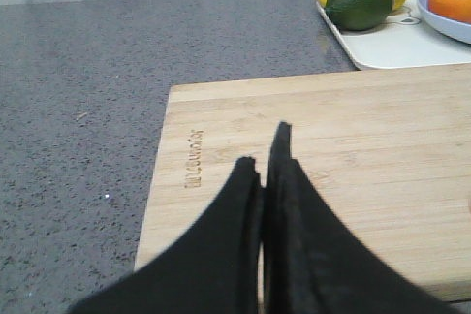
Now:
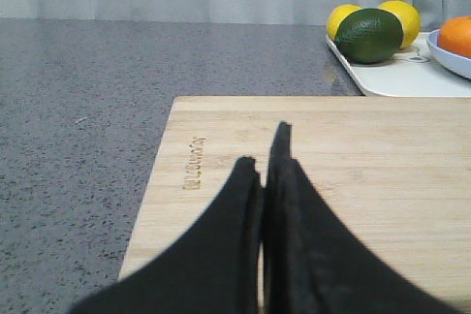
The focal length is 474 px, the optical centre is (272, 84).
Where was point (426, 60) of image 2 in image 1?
[418, 22]
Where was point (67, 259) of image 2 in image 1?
[82, 264]
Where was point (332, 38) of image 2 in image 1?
[323, 6]
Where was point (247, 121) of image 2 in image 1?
[243, 108]
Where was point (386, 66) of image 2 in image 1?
[378, 32]
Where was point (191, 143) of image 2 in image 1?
[189, 137]
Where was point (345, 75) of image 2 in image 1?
[337, 45]
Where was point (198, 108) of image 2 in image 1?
[194, 97]
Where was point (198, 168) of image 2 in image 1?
[198, 164]
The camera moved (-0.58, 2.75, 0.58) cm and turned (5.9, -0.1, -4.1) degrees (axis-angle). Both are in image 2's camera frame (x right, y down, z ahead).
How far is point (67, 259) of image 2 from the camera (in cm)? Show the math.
In image 1: (82, 264)
Lens distortion: small
With the camera's turn undone = (82, 264) rotated by (-5.9, 0.1, 4.1) degrees = (60, 307)
Parallax in y = 307 - 259 = 48 px
Pixels from centre = 307 - 84 = 223 px
Depth = (focal length · move down - pixels from centre · move ahead) / parallax = (474 · 2.75 - 223 · 0.58) / 48 = (1303.5 - 129.34) / 48 = 1174.16 / 48 = 24.5 cm
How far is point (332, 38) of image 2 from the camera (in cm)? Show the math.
In image 1: (323, 6)
Lens distortion: small
With the camera's turn undone = (323, 6) rotated by (-5.9, 0.1, 4.1) degrees = (327, 59)
Parallax in y = 59 - 38 = 21 px
Pixels from centre = 59 - 84 = -25 px
Depth = (focal length · move down - pixels from centre · move ahead) / parallax = (474 · 2.75 - (-25) · 0.58) / 21 = (1303.5 - (-14.5)) / 21 = 1318 / 21 = 62.8 cm
